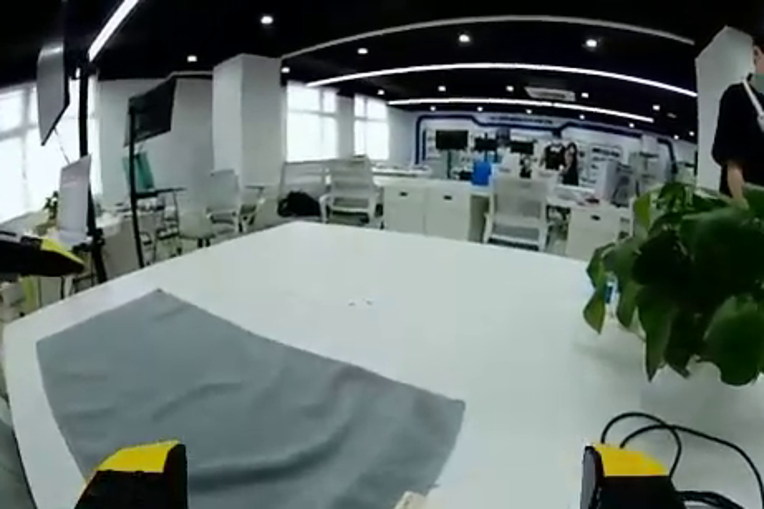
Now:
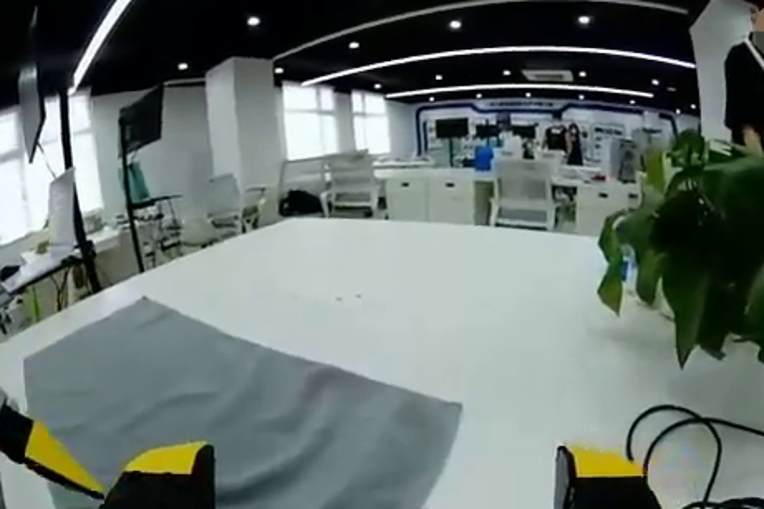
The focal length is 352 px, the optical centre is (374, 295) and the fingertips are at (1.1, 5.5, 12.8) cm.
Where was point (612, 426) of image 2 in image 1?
[589, 427]
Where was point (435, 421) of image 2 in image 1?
[441, 415]
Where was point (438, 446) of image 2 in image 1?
[446, 435]
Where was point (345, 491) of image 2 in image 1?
[371, 469]
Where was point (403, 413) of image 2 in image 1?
[415, 407]
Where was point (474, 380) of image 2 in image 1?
[475, 382]
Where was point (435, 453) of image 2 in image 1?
[443, 440]
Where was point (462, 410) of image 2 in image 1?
[465, 406]
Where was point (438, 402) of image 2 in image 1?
[444, 399]
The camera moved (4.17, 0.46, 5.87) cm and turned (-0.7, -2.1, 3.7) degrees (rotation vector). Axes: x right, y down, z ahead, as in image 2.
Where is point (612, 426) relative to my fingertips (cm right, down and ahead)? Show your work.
Match in image 1: (589, 427)
Lens distortion: too large to triangulate
Depth ≈ 26.2 cm
Right of the camera ≈ 22.7 cm
Down from the camera ≈ 12.6 cm
From the fingertips = (right, down, depth) − fingertips = (22.7, 12.6, 26.2) − (1.1, 5.5, 12.8) = (21.6, 7.1, 13.4) cm
Between the fingers? no
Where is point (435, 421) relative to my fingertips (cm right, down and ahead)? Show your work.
Match in image 1: (441, 415)
Lens distortion: too large to triangulate
Depth ≈ 31.3 cm
Right of the camera ≈ 5.7 cm
Down from the camera ≈ 11.9 cm
From the fingertips = (right, down, depth) − fingertips = (5.7, 11.9, 31.3) − (1.1, 5.5, 12.8) = (4.6, 6.4, 18.5) cm
Between the fingers? no
